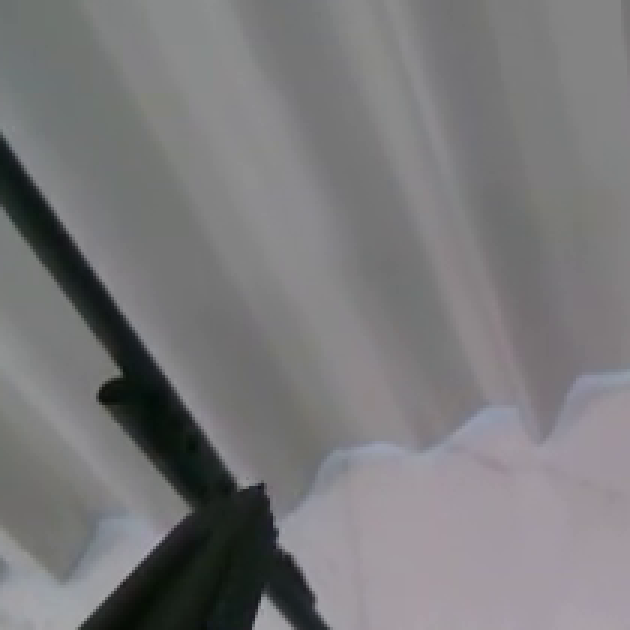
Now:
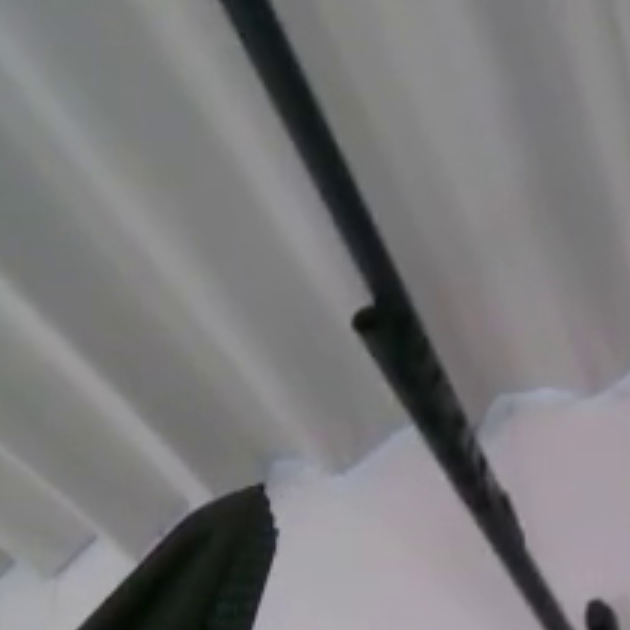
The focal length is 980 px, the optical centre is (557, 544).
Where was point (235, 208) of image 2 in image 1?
[40, 268]
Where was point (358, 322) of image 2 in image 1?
[104, 395]
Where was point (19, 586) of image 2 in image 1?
out of view
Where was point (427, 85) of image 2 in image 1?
[234, 150]
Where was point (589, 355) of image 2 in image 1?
[418, 410]
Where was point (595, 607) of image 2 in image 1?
out of view
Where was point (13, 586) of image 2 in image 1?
out of view
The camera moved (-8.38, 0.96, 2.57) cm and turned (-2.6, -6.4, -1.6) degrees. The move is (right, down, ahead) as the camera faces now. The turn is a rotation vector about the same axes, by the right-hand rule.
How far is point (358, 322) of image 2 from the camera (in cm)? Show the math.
In image 1: (104, 395)
Lens distortion: small
Without the rotation = (104, 395) rotated by (2.6, 6.4, 1.6) degrees = (233, 346)
Disparity in x = 233 - 358 = -125 px
Pixels from centre = 233 - 557 = -324 px
Depth = (focal length * move right - pixels from centre * move ahead) / disparity = (980 * (-8.38) - (-324) * 2.57) / (-125) = (-8212.4 - (-832.68)) / (-125) = -7379.72 / (-125) = 59.0 cm
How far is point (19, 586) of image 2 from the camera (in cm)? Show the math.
In image 1: out of view, so can't triangulate
Estimated depth: about 157.9 cm
